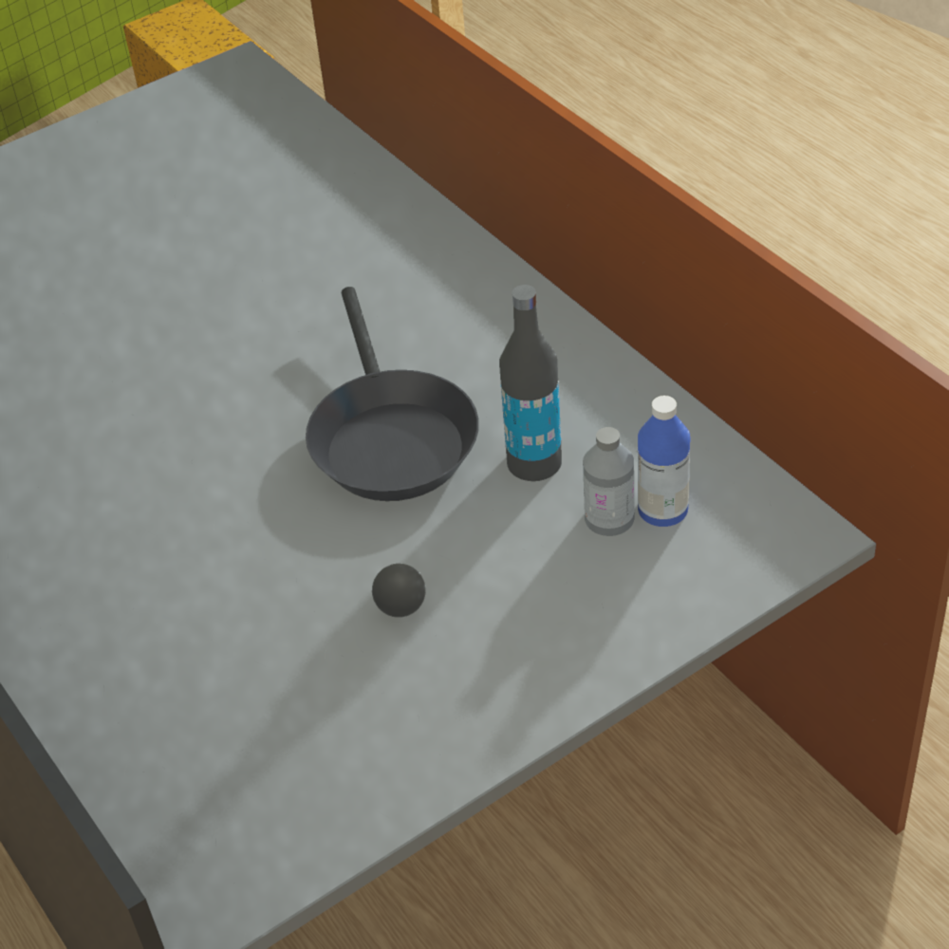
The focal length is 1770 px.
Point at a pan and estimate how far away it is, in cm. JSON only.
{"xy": [390, 426], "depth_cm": 249.7}
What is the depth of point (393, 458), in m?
2.452
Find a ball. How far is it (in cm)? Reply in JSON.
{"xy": [399, 590], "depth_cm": 220.8}
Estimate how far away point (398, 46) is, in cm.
307.9
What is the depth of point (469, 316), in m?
2.659
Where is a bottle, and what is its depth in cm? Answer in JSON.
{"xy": [663, 466], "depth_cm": 225.3}
